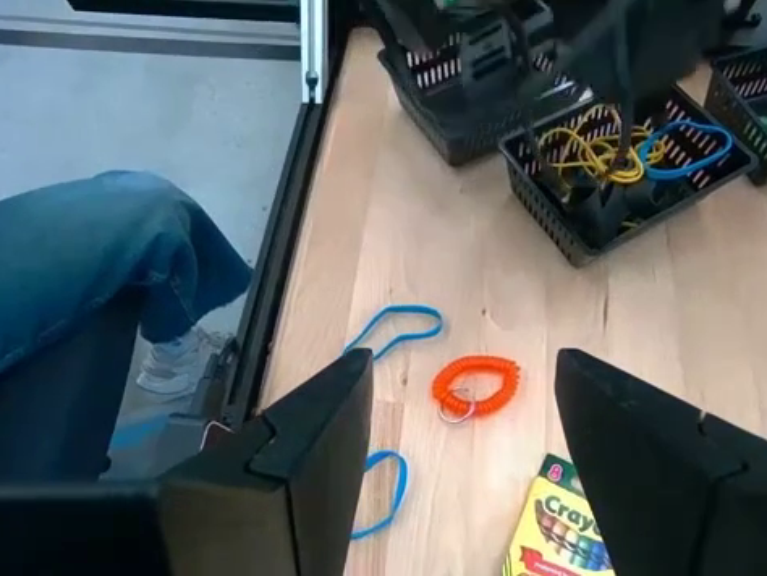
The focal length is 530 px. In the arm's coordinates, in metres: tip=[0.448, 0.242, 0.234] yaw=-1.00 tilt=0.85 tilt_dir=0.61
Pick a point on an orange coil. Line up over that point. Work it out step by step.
Orange coil: pixel (473, 364)
Spot straight below the gripper: (456, 499)
Offset right in the image ≈ 0.013 m
Offset up in the image ≈ 0.085 m
Image right, in the arm's axes = (cos(yaw), sin(yaw)) = (cos(-1.00), sin(-1.00)) = (0.540, -0.841)
Image up, in the arm's axes = (-sin(yaw), cos(yaw)) = (0.841, 0.540)
Move = offset right × image right + offset up × image up = 0.013 × (0.540, -0.841) + 0.085 × (0.841, 0.540) = (0.079, 0.035) m
Goal = tip + move = (0.448, 0.242) + (0.079, 0.035) = (0.527, 0.277) m
Distance to move = √(0.079² + 0.035²) = 0.086 m
Lined up already (within 0.02 m)? 0.086 ≥ 0.02, so no
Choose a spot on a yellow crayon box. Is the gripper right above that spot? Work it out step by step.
Yellow crayon box: pixel (559, 549)
Spot straight below the gripper: (456, 499)
Offset right in the image ≈ 0.059 m
Offset up in the image ≈ -0.027 m
Image right, in the arm's axes = (cos(yaw), sin(yaw)) = (cos(-1.00), sin(-1.00)) = (0.540, -0.841)
Image up, in the arm's axes = (-sin(yaw), cos(yaw)) = (0.841, 0.540)
Move = offset right × image right + offset up × image up = 0.059 × (0.540, -0.841) + (-0.027) × (0.841, 0.540) = (0.009, -0.064) m
Goal = tip + move = (0.448, 0.242) + (0.009, -0.064) = (0.457, 0.178) m
Distance to move = √(0.009² + (-0.064)²) = 0.065 m
Lined up (within 0.02 m)? 0.065 ≥ 0.02, so no
